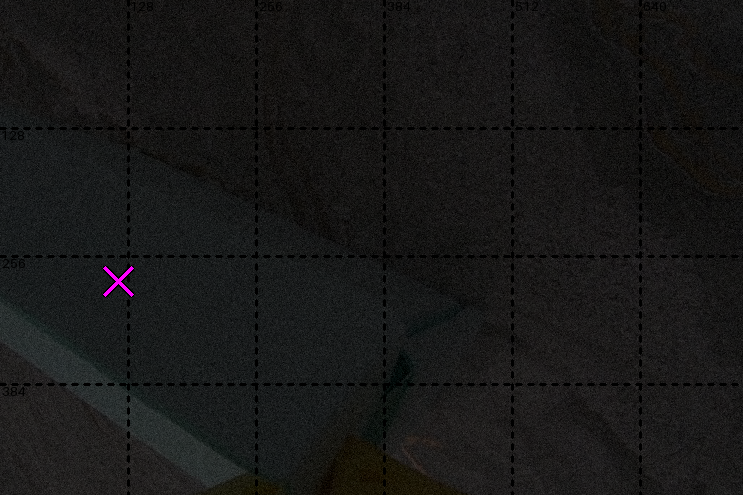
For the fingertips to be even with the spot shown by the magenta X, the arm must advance 2.9 cm.
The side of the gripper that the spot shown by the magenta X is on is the left.
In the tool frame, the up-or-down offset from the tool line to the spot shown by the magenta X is 2.3 cm up.
